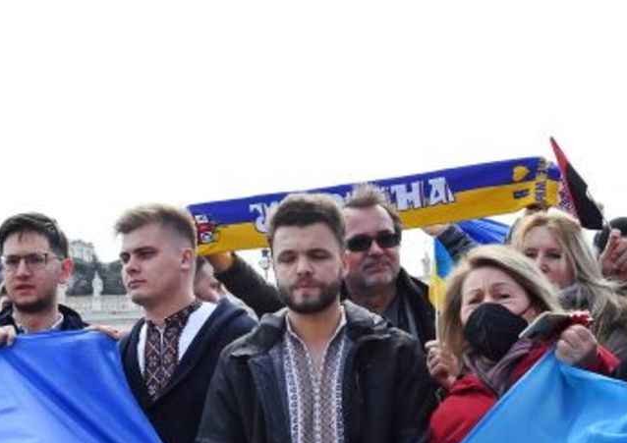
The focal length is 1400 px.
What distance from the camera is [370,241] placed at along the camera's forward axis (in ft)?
17.0

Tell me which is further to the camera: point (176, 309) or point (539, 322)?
point (176, 309)

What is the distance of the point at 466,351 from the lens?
13.6 ft

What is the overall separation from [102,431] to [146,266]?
1.84 feet

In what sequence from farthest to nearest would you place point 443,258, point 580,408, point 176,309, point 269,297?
point 443,258 → point 269,297 → point 176,309 → point 580,408

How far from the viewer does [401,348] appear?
13.7ft

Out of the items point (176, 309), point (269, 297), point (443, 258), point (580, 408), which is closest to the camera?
point (580, 408)

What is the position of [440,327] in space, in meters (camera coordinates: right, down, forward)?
(0.39, 0.33, 4.35)

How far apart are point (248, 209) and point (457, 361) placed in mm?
5329

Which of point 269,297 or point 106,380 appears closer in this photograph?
point 106,380

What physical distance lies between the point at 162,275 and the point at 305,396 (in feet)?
2.69

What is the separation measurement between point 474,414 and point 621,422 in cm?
53

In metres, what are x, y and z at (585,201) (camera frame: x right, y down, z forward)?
(1.63, -0.12, 8.43)

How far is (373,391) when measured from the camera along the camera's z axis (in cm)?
411

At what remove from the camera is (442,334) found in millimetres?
4319

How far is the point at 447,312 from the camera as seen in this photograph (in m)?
4.27

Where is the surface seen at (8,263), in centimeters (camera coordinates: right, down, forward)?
(-117, 16, 534)

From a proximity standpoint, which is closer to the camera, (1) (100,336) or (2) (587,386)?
(2) (587,386)

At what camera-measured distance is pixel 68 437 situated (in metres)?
4.53

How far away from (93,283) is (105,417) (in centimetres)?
5793

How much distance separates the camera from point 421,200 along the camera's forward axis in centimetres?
921

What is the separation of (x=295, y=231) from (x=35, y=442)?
109cm

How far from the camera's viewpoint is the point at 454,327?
13.9 ft
